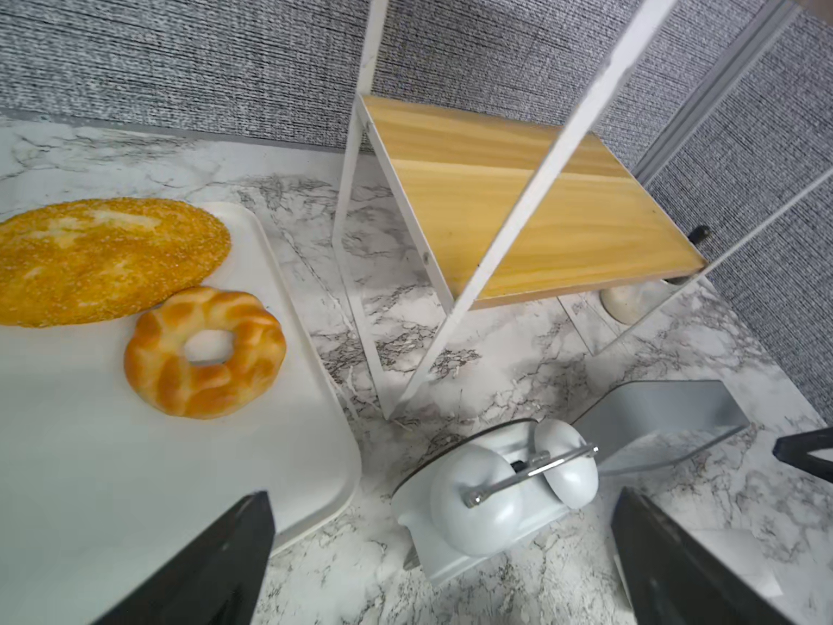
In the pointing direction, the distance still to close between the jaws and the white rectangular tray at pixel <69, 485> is 86 mm.
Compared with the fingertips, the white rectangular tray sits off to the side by 221 mm left.
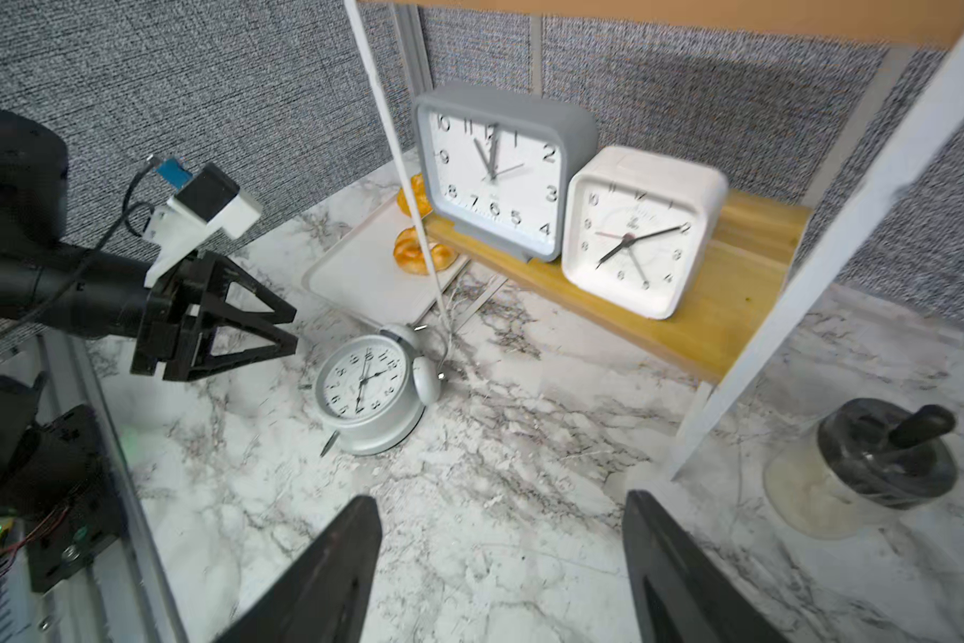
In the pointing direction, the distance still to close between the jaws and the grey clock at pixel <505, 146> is 223 mm.
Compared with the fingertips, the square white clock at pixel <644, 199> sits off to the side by 85 mm right.
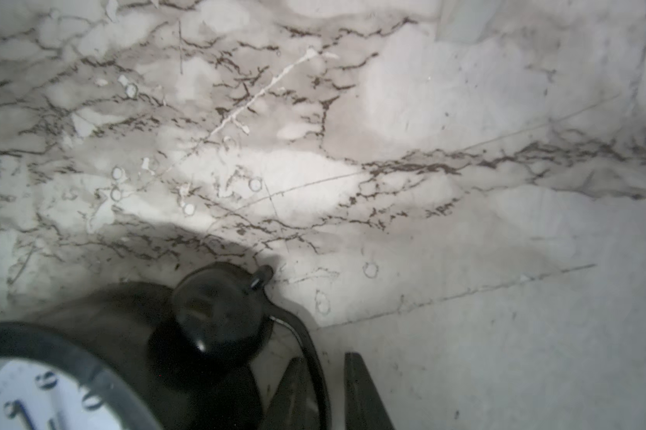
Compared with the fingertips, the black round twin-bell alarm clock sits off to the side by 55 mm left.
